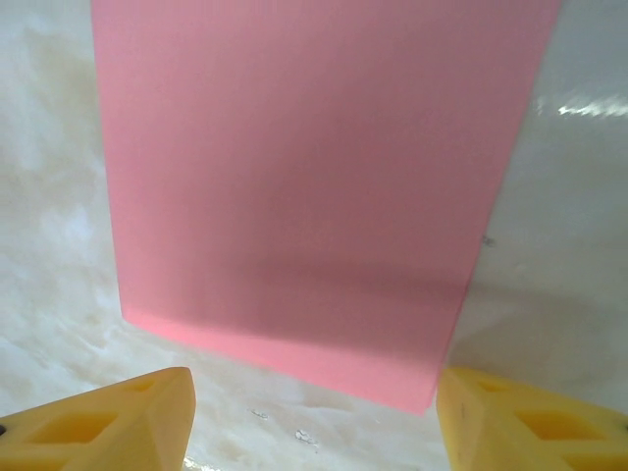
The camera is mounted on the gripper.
Query: How far must you still advance to be level with the pink paper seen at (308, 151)? Tell me briefly.
Result: 16 millimeters in the pointing direction.
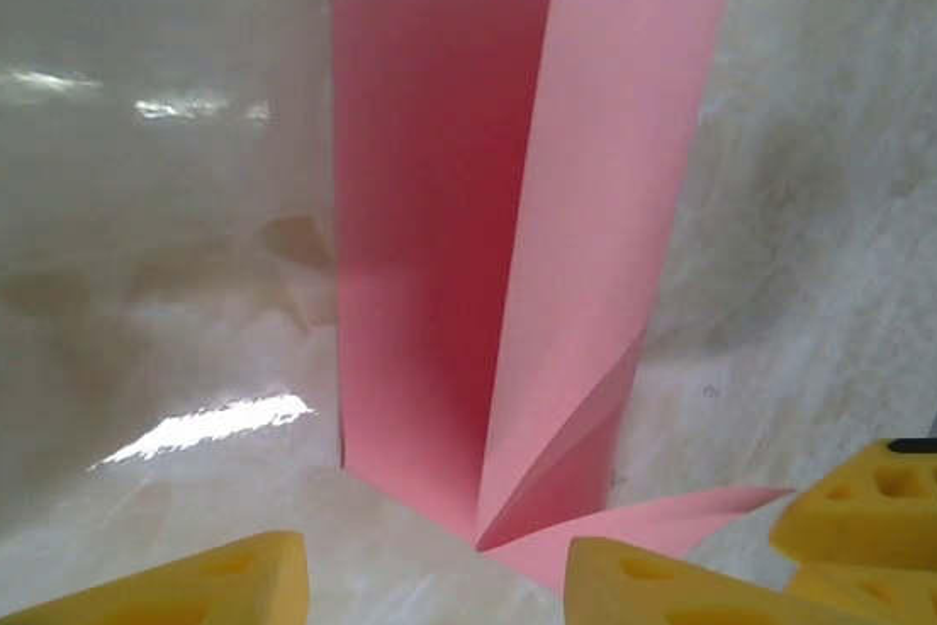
Query: How far must you still advance to be level with the pink paper sheet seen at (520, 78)? Tell me briefly.
Result: 65 millimeters in the pointing direction.
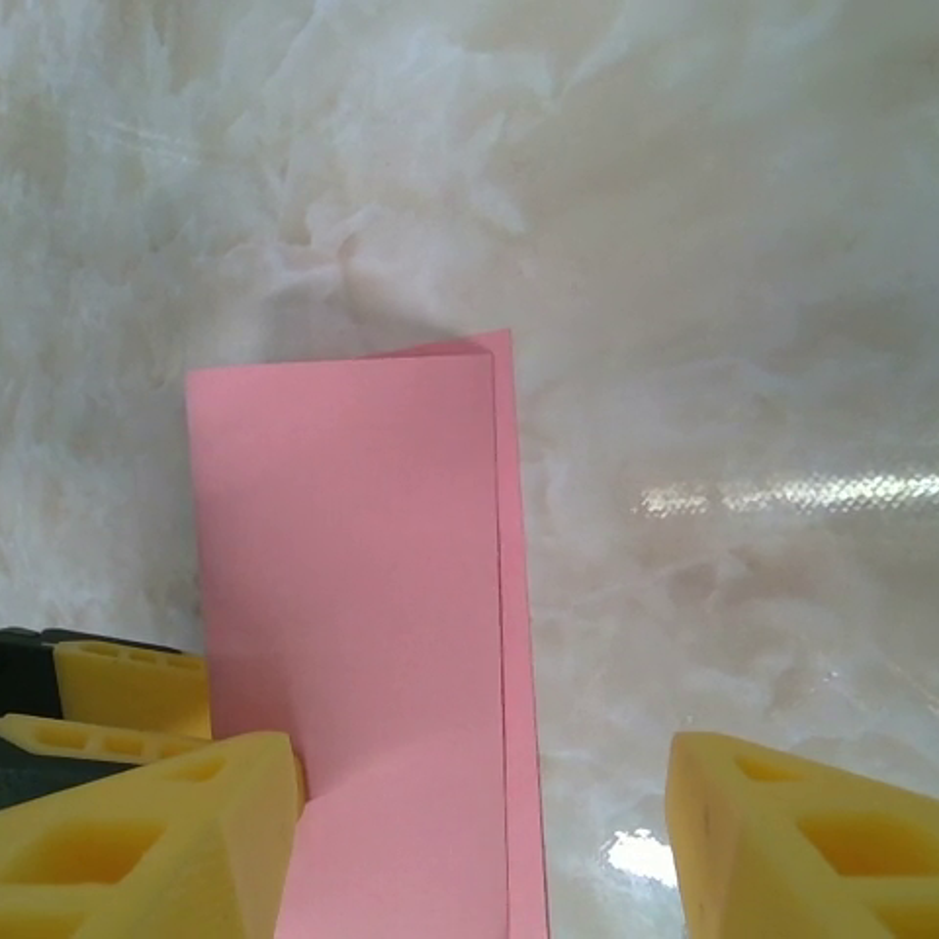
Query: How far must you still advance to be level with the paper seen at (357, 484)? Tell me briefly.
Result: 85 millimeters in the pointing direction.
